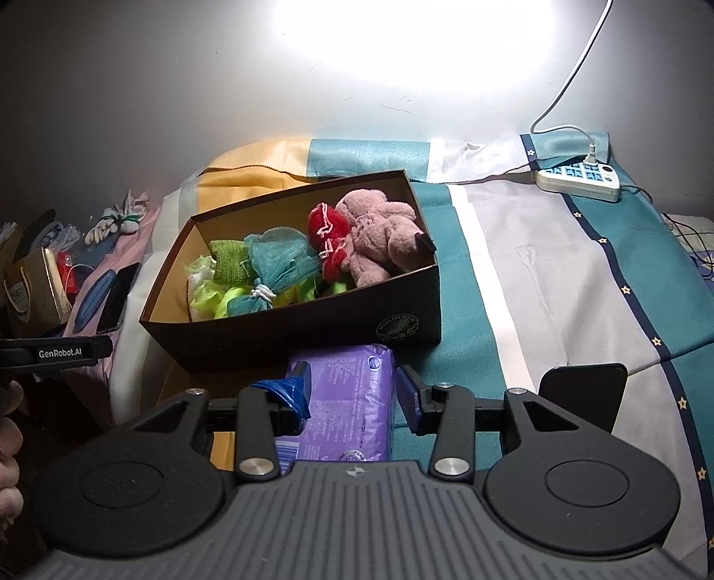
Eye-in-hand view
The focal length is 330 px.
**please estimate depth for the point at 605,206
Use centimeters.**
about 45.2 cm

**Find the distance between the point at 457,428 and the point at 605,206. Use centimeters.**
about 58.9 cm

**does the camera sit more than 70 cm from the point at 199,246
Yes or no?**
no

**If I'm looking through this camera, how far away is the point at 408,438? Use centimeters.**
about 28.4 cm

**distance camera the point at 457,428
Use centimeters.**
about 7.1 cm

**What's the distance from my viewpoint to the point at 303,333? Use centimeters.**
about 30.8 cm

